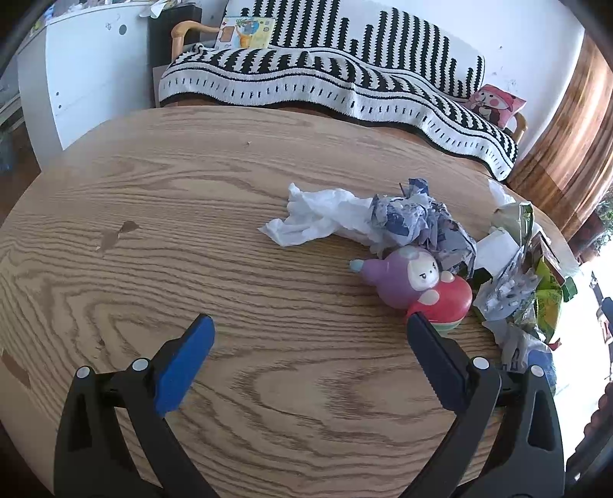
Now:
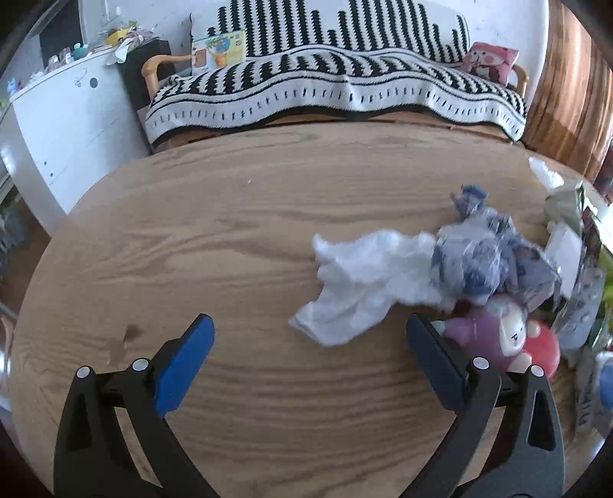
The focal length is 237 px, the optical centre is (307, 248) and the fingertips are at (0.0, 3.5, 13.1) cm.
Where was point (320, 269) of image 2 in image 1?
[290, 203]
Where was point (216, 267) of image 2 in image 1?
[210, 190]
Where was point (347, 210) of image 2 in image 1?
[321, 176]
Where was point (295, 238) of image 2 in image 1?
[278, 185]
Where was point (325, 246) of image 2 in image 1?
[296, 190]
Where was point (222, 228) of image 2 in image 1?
[220, 168]
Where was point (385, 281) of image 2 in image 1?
[334, 216]
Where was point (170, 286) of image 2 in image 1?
[169, 198]
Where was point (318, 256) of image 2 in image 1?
[290, 195]
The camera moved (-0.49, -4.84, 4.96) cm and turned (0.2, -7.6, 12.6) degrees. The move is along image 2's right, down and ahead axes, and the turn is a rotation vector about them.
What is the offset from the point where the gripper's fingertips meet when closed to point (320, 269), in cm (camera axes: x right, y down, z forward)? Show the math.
In image 1: (290, 203)
Lens distortion: small
With the camera's turn undone = (290, 203) rotated by (-0.2, 7.6, -12.6) degrees = (312, 205)
Shift in y = 205 - 269 = -64 px
Pixels from centre = 205 - 248 = -43 px
Depth = (focal length * move down - pixels from centre * move ahead) / shift = (237 * (-4.84) - (-43) * 4.96) / (-64) = (-1147.08 - (-213.28)) / (-64) = -933.8 / (-64) = 14.6 cm
Right of the camera = (x - centre x) * depth / focal length = (320 - 307) * 14.6 / 237 = 0.8 cm
Down from the camera = (y - centre y) * depth / focal length = (269 - 248) * 14.6 / 237 = 1.3 cm
From the fingertips = (right, down, depth) - fingertips = (0.8, 1.3, 14.6) - (0.0, 3.5, 13.1) = (0.8, -2.2, 1.5) cm
Between the fingers? no
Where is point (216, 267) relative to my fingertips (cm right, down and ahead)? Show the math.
In image 1: (210, 190)
Lens distortion: too large to triangulate
Depth by eye: about 16.3 cm
Right of the camera: about -6.7 cm
Down from the camera: about 1.4 cm
From the fingertips = (right, down, depth) - fingertips = (-6.7, 1.4, 16.3) - (0.0, 3.5, 13.1) = (-6.7, -2.1, 3.2) cm
Between the fingers? no
